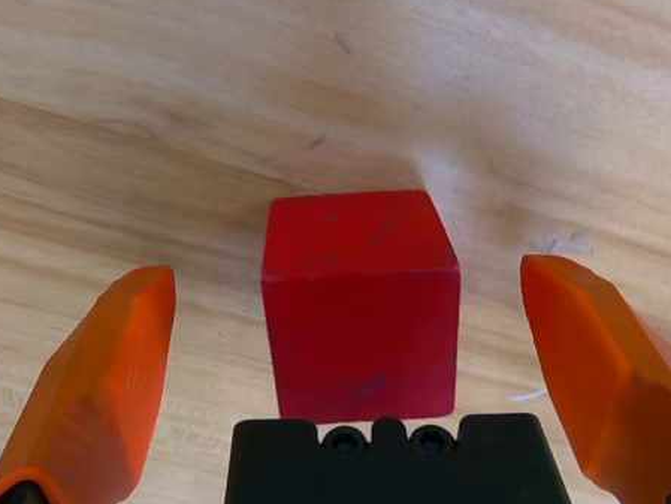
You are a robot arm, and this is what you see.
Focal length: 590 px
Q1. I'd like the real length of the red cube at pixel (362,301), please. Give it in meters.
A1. 0.054 m

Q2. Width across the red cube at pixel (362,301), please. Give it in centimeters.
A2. 3.8 cm

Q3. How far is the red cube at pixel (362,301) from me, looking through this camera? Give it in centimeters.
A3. 11.4 cm

